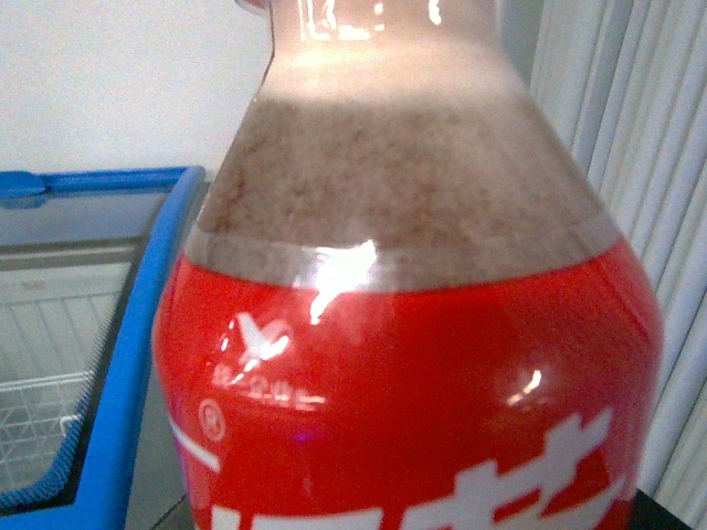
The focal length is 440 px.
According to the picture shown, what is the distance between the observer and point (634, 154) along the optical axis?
441 mm

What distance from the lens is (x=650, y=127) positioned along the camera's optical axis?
1.383 feet

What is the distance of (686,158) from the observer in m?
0.386

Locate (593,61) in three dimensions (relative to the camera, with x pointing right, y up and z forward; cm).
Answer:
(26.6, 23.2, 48.3)

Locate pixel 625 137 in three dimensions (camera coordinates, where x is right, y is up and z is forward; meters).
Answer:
(0.283, 0.139, 0.454)

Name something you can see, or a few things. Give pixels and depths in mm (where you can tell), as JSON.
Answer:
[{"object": "label", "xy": [442, 442]}, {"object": "fridge", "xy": [101, 182]}, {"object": "pale pleated curtain", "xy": [652, 165], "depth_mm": 423}]

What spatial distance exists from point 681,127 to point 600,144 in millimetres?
105

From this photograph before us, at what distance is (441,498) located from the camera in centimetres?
8.7

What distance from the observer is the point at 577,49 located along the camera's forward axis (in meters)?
0.498

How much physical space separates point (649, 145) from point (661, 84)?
5.5 cm

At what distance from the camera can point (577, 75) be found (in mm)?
502

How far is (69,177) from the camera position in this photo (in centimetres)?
75.0

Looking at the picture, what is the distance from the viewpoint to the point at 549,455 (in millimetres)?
98

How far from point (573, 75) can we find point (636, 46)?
0.077 m
